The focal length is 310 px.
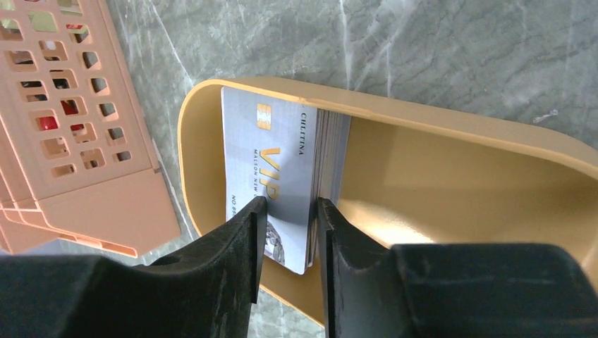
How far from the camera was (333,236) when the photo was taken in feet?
0.309

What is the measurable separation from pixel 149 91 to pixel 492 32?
0.790 ft

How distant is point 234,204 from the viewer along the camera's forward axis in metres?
0.159

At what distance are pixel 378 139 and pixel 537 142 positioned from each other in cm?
7.0

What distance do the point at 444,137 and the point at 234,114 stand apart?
9.2 centimetres

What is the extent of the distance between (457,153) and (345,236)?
0.064 m

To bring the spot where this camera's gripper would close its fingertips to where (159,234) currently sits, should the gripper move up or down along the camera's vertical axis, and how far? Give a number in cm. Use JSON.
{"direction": "down", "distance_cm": 4.0}

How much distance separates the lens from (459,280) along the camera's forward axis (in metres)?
0.032

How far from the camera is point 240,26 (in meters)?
0.174

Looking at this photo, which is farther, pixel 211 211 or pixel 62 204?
pixel 62 204

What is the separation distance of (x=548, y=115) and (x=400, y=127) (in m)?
0.052

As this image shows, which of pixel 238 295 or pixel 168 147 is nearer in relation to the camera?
pixel 238 295

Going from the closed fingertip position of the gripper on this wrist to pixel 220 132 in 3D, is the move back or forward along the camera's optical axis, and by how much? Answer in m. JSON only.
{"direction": "forward", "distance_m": 0.025}

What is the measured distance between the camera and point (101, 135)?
241 millimetres

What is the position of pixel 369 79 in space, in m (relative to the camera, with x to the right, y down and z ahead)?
(0.030, -0.040, 0.139)

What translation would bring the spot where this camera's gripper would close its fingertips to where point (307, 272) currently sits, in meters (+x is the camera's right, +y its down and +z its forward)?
(0.007, 0.038, 0.014)

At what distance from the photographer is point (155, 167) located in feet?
0.889

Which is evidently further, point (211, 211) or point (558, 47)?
point (211, 211)

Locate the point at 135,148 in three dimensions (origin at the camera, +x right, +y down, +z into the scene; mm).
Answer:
(-145, -16, 261)

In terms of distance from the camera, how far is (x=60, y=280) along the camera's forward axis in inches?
1.26

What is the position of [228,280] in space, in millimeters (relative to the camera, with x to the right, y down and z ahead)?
(-18, 27, 73)

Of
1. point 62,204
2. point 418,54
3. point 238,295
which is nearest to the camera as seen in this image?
point 238,295

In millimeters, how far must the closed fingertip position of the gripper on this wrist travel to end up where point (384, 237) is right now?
50

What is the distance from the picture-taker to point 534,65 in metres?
0.103

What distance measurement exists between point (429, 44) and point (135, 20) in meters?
0.222

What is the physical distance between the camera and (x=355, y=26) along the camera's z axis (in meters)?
0.136

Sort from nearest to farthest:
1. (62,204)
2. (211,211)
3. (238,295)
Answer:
(238,295) < (211,211) < (62,204)
